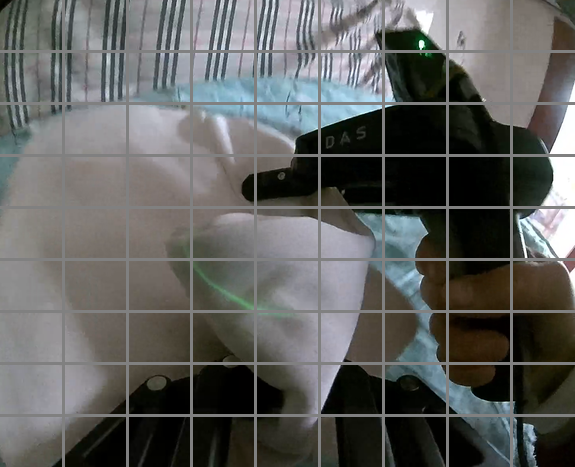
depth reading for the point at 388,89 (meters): 0.511
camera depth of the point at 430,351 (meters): 0.132
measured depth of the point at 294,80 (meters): 0.378
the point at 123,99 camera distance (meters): 0.262
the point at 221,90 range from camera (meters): 0.304
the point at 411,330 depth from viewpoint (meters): 0.143
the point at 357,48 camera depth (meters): 0.414
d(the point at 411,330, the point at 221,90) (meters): 0.360
